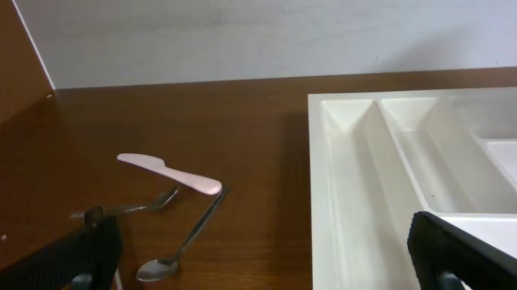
In its own frame, the gripper should go toward the grey metal spoon at [160, 267] by 9 cm left and 16 cm down.
Depth-wise, along the approach, the pale pink plastic knife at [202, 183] lies in front of the fingers by 22 cm.
In the photo, the pale pink plastic knife is found to the left of the gripper.
The along-axis distance from the fingertips to the grey metal spoon at [160, 267] works out to 11 cm.
